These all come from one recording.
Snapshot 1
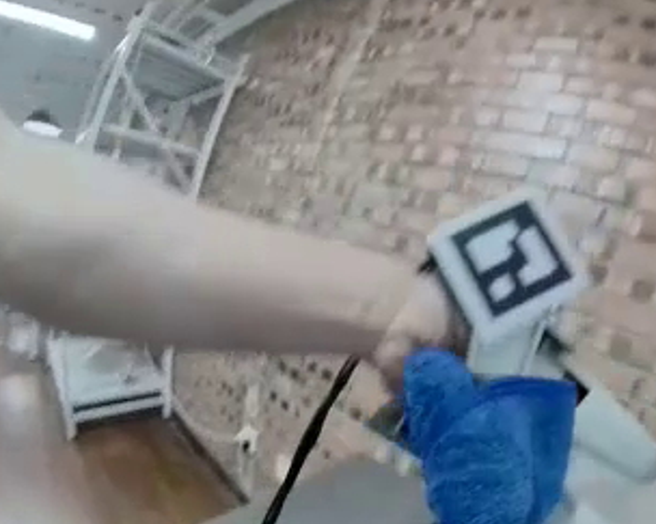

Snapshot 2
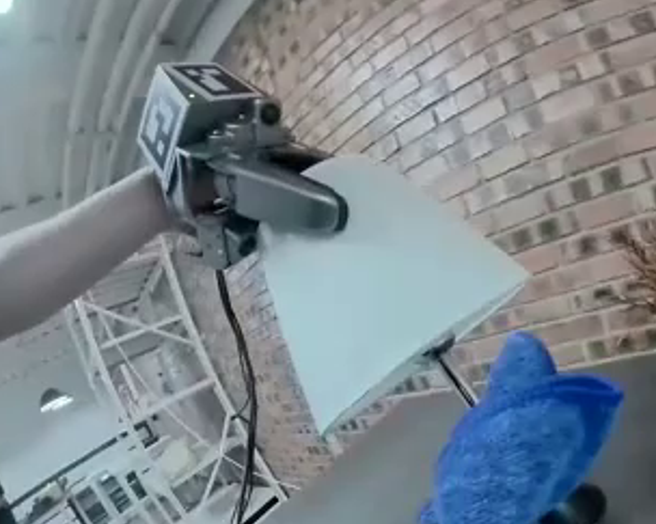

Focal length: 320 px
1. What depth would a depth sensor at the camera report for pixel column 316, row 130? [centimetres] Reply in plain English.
Its depth is about 113.5 centimeters.
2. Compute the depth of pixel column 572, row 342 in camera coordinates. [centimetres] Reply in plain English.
58.6 centimeters.
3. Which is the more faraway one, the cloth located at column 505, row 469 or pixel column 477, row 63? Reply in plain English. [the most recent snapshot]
Pixel column 477, row 63.
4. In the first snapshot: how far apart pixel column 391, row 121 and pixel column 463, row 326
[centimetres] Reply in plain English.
About 97.2 centimeters, straight-line.
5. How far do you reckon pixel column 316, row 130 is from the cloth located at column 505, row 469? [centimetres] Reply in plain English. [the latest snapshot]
117.3 centimeters or so.
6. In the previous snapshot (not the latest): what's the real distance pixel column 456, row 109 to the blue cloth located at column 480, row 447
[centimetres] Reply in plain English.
Around 94.5 centimeters, point to point.
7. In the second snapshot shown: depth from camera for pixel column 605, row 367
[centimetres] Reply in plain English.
The camera is 42.3 centimeters from pixel column 605, row 367.
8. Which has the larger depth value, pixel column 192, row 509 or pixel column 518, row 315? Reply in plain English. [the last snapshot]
Pixel column 192, row 509, by depth.
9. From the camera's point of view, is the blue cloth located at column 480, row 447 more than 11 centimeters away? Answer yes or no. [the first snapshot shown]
No.
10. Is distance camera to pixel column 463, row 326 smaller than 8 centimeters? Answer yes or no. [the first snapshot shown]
No.
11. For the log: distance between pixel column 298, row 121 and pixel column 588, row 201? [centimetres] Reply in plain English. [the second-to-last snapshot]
approx 112.7 centimeters
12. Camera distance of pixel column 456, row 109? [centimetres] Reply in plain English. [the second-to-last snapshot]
The camera is 84.7 centimeters from pixel column 456, row 109.
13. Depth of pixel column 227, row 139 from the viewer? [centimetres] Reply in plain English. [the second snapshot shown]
It's about 25.4 centimeters away.
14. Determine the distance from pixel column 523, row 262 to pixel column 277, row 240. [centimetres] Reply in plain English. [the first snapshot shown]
About 12.7 centimeters.
